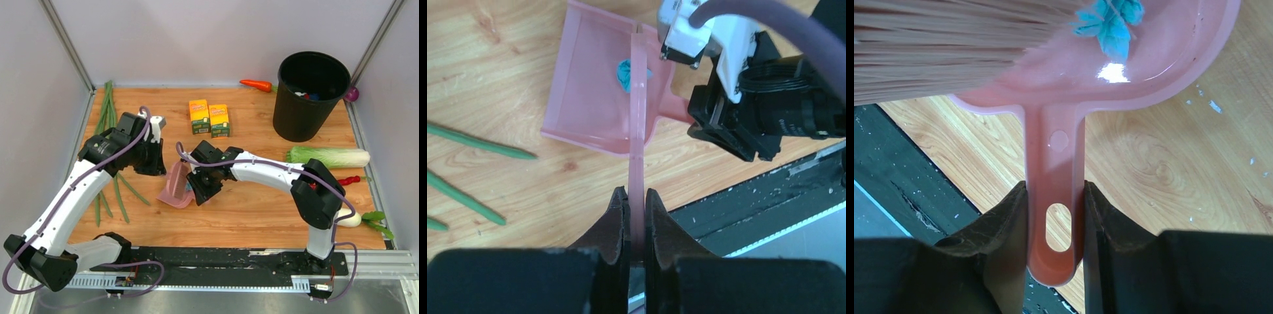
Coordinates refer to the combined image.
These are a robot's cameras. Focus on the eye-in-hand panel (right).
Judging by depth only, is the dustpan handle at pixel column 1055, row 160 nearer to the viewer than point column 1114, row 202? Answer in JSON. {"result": true}
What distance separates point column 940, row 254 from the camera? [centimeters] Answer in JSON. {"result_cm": 3.9}
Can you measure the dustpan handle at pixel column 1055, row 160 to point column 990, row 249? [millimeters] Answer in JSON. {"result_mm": 62}
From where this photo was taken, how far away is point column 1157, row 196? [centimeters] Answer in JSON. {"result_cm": 19.1}
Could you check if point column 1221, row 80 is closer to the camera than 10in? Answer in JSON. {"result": true}
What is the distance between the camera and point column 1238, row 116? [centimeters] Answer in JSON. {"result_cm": 15.0}
